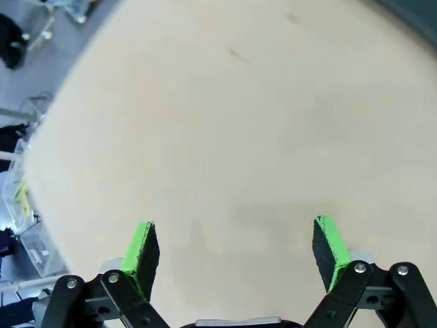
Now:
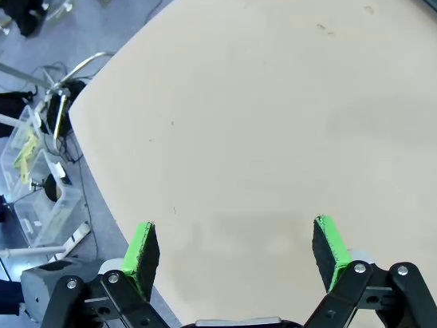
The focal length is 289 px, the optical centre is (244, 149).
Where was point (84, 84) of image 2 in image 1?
hidden
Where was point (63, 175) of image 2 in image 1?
hidden
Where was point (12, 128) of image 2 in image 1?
[9, 162]
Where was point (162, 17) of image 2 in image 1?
[84, 64]
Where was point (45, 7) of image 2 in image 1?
[26, 37]
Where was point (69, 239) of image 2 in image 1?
hidden
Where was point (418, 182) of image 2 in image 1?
[366, 237]
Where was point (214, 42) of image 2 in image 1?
[130, 89]
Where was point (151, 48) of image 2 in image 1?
[77, 100]
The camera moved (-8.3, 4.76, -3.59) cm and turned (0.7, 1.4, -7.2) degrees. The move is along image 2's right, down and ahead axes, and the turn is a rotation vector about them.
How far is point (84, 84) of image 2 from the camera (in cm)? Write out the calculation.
Same point in image 1: hidden, so can't triangulate
Depth ≈ 158.3 cm
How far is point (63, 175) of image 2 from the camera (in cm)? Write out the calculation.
Same point in image 1: hidden, so can't triangulate
Depth ≈ 143.7 cm
